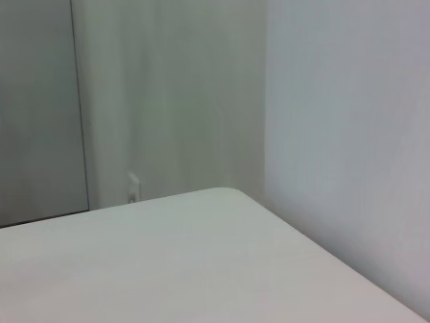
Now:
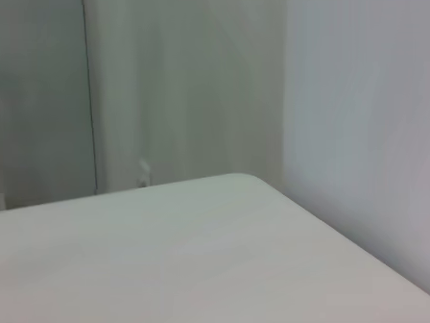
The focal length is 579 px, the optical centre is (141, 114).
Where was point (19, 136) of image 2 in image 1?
[9, 151]
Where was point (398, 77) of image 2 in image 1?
[371, 89]
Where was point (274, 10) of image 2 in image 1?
[252, 23]
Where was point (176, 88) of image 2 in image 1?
[161, 101]
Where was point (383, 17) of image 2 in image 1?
[354, 30]
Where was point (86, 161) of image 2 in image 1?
[77, 174]
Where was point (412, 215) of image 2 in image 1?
[388, 225]
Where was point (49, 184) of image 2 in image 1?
[40, 197]
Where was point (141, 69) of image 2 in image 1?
[128, 82]
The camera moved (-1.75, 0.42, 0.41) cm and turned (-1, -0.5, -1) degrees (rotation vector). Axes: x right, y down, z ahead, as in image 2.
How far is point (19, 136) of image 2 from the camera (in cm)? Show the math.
Same point in image 1: (9, 151)
Lens distortion: small
Corrected for the turn = (9, 151) rotated by (1, 0.5, 1) degrees = (14, 139)
Parallax in x = 14 − 19 = -5 px, too small to triangulate
Depth ≈ 192.4 cm
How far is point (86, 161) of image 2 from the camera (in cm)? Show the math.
Same point in image 1: (77, 174)
Lens distortion: small
Corrected for the turn = (77, 174) rotated by (1, 0.5, 1) degrees = (81, 163)
Parallax in x = 81 − 86 = -5 px, too small to triangulate
Depth ≈ 198.0 cm
